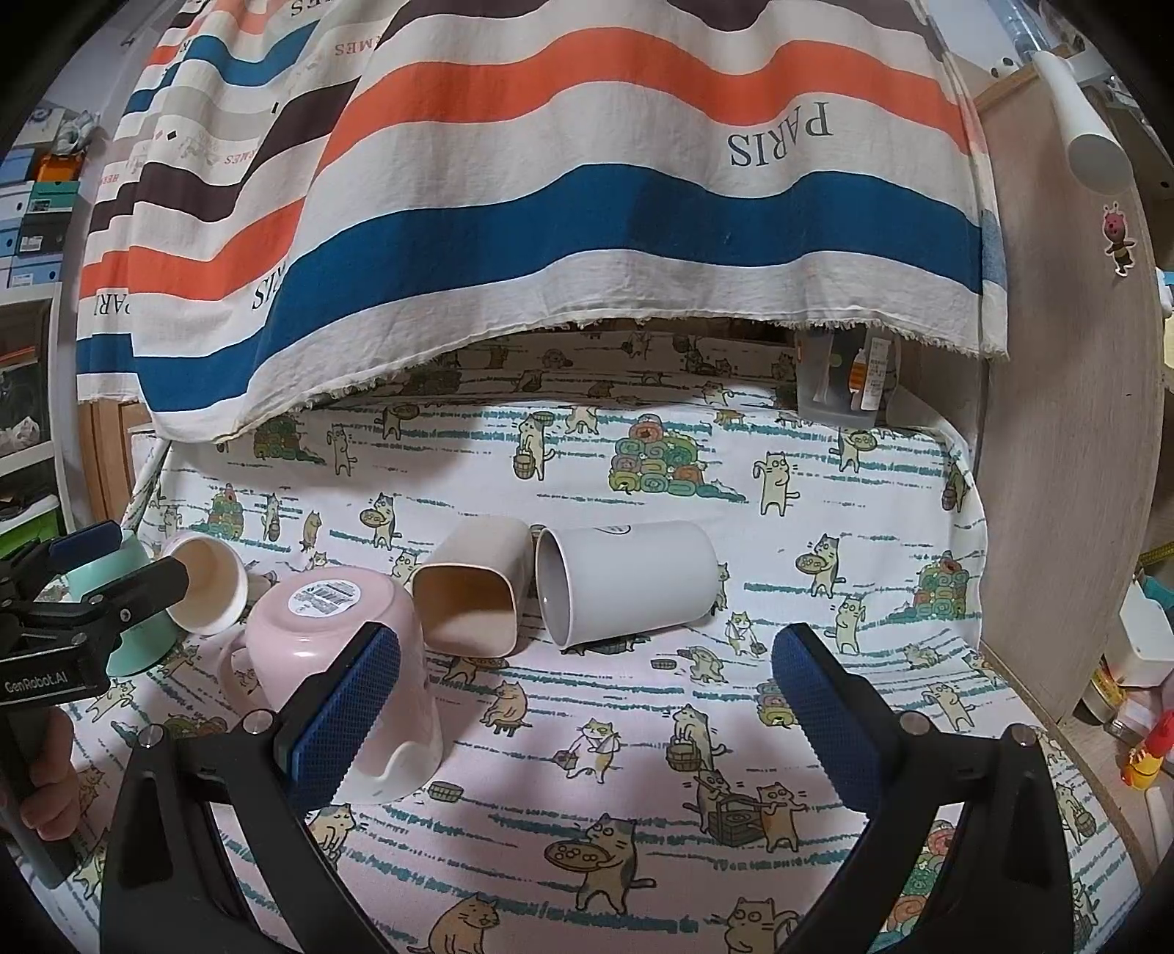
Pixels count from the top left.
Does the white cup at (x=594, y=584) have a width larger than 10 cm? Nope
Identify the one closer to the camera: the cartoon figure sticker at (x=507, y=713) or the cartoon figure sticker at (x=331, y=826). The cartoon figure sticker at (x=331, y=826)
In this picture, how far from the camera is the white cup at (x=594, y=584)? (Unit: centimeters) 27 cm
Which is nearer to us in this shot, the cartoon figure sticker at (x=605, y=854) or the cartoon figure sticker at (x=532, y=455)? The cartoon figure sticker at (x=605, y=854)
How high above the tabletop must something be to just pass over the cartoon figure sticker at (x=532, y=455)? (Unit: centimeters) 14 cm
